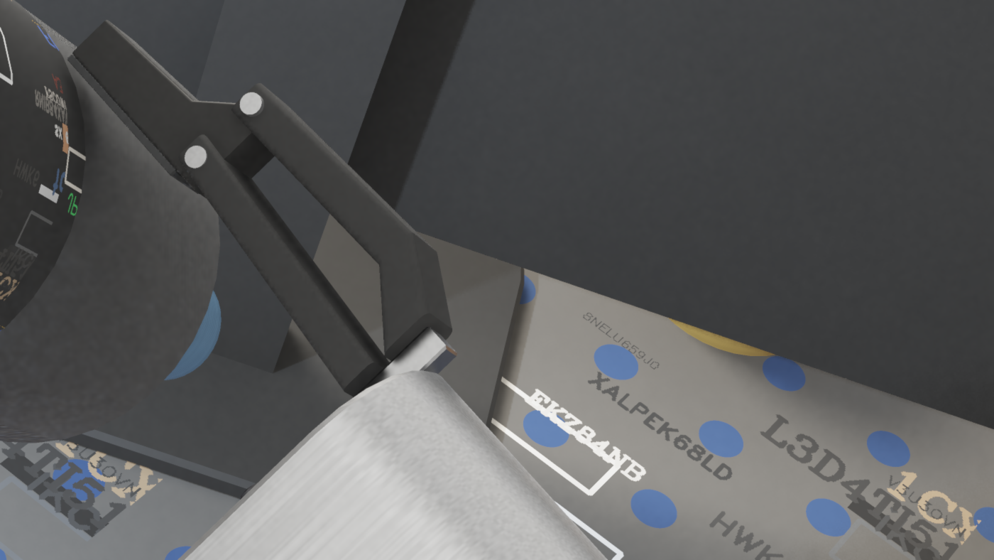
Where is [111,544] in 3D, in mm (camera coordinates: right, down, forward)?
(-132, 90, 933)

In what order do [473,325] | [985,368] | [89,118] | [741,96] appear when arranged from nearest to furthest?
[89,118] < [741,96] < [985,368] < [473,325]

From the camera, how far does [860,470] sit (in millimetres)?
1063

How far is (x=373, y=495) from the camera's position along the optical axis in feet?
1.625

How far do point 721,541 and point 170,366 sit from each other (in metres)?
0.435

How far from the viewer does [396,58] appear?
920mm

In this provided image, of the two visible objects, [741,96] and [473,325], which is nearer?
[741,96]

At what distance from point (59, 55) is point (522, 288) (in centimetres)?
52.2

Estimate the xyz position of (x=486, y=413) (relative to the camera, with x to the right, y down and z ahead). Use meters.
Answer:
(-0.004, 0.049, 1.012)

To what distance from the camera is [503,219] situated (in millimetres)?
961

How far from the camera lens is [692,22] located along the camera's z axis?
2.916 ft

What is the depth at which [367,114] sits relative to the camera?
939 millimetres

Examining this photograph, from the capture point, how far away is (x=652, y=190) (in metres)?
0.940

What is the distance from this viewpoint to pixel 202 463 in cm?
95.6

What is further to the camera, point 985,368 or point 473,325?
point 473,325

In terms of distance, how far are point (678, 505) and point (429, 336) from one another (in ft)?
1.686

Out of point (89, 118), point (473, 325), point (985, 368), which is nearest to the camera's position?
point (89, 118)

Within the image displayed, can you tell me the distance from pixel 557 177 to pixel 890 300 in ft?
0.410

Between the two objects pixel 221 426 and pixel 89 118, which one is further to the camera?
pixel 221 426

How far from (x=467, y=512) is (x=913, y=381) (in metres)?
0.510

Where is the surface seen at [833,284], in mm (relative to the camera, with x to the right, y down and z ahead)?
(118, 2, 955)

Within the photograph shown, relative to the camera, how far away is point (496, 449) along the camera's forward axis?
1.671 ft

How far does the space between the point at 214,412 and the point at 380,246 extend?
463 mm
